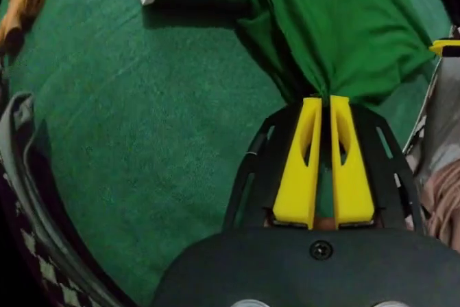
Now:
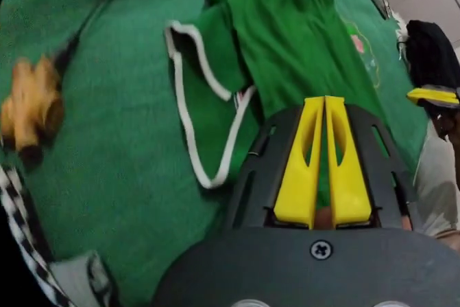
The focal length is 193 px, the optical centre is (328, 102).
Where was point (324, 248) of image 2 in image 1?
on the gripper
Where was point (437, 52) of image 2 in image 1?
out of view
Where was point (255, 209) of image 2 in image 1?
on the gripper
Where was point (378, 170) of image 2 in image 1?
on the gripper
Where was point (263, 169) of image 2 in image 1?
on the gripper
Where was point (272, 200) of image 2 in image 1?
on the gripper
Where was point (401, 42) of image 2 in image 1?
out of view
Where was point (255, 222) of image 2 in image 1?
on the gripper
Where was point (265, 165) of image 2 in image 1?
on the gripper
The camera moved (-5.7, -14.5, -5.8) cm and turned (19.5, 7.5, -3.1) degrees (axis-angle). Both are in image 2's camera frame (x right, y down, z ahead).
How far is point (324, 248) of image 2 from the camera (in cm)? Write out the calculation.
In image 1: it moves with the camera, so can't triangulate
Depth ≈ 4.8 cm
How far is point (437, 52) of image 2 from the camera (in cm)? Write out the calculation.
In image 1: out of view, so can't triangulate
Depth ≈ 86.9 cm
